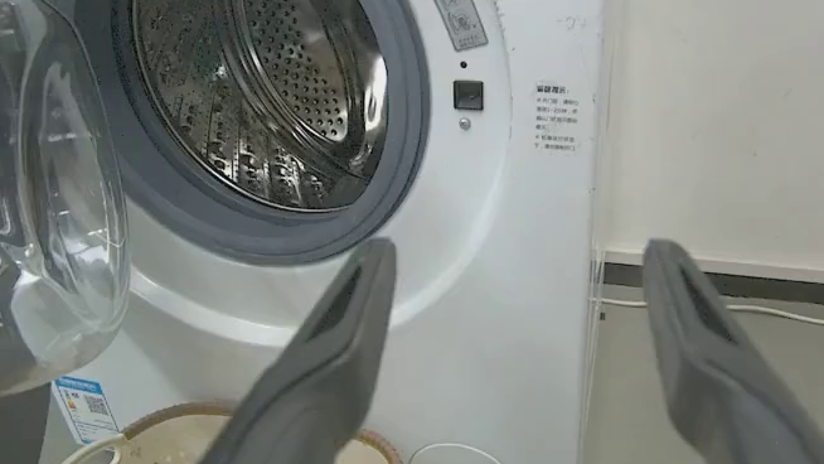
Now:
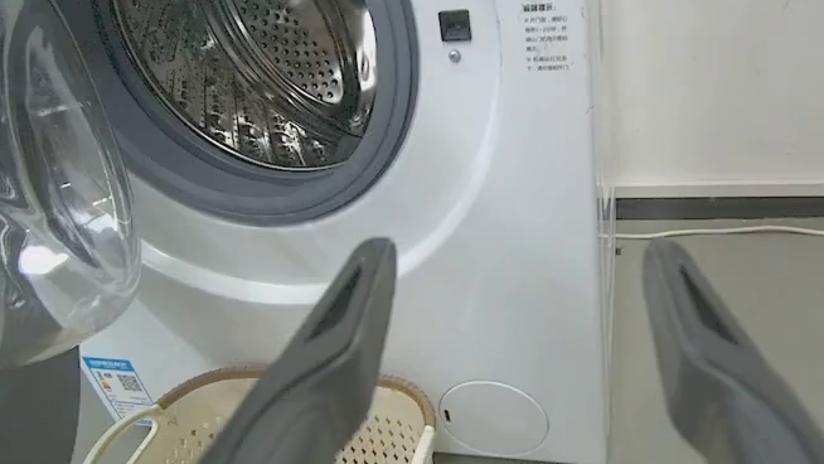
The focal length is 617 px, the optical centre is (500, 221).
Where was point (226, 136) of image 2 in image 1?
[226, 165]
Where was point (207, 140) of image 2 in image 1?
[207, 170]
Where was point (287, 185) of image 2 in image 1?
[283, 226]
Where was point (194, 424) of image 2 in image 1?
[157, 457]
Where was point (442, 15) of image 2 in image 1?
[457, 84]
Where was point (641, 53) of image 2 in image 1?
[644, 125]
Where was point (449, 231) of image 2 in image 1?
[439, 291]
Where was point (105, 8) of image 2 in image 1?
[124, 33]
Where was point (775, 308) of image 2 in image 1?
hidden
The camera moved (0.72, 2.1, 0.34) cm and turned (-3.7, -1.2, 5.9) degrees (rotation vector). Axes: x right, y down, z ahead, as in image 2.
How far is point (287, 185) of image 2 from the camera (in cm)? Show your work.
Match in image 1: (283, 226)
Lens distortion: small
Without the rotation = (283, 226) rotated by (3.7, 1.2, -5.9) degrees = (297, 208)
Shift in y = 208 - 185 = 23 px
Pixels from centre = 208 - 221 = -13 px
Depth = (focal length * move down - pixels from centre * move ahead) / shift = (617 * 2.1 - (-13) * 0.34) / 23 = (1295.7 - (-4.42)) / 23 = 1300.12 / 23 = 56.5 cm
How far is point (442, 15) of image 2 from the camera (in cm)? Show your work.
Match in image 1: (457, 84)
Lens distortion: small
Without the rotation = (457, 84) rotated by (3.7, 1.2, -5.9) degrees = (453, 46)
Shift in y = 46 - 15 = 31 px
Pixels from centre = 46 - 221 = -175 px
Depth = (focal length * move down - pixels from centre * move ahead) / shift = (617 * 2.1 - (-175) * 0.34) / 31 = (1295.7 - (-59.5)) / 31 = 1355.2 / 31 = 43.7 cm
